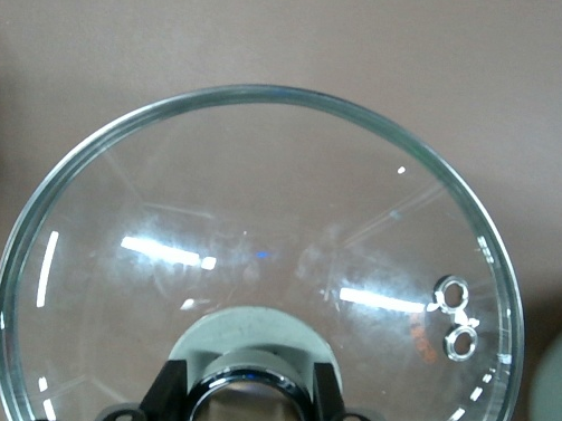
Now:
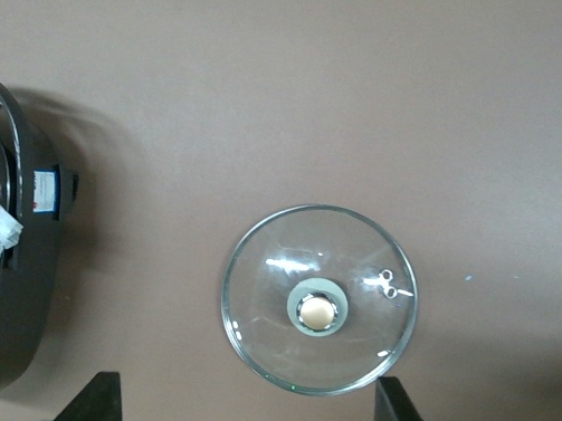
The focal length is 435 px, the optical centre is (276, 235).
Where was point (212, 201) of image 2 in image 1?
[96, 116]
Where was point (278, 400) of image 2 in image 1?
hidden
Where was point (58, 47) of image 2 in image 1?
out of view
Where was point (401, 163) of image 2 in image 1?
[318, 70]
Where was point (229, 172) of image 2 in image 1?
[113, 80]
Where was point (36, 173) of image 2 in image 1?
out of view
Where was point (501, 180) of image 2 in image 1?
[440, 93]
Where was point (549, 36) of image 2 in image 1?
out of view
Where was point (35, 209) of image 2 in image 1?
out of view
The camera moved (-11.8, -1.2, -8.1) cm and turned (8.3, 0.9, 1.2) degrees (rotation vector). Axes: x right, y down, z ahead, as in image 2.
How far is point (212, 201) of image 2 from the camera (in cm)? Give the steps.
Same point in image 1: (96, 116)
Lens distortion: small
Corrected for the turn = (96, 116) rotated by (-8.3, -0.9, -1.2) degrees = (91, 185)
Disparity in x = 91 - 212 = -121 px
Pixels from centre = 91 - 276 = -185 px
Depth = (focal length × move right - pixels from centre × move ahead) / disparity = (435 × (-11.8) - (-185) × (-8.1)) / (-121) = (-5133 - 1498.5) / (-121) = -6631.5 / (-121) = 54.8 cm
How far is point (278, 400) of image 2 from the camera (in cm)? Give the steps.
Same point in image 1: hidden, so can't triangulate
Depth by eye ≈ 55.8 cm
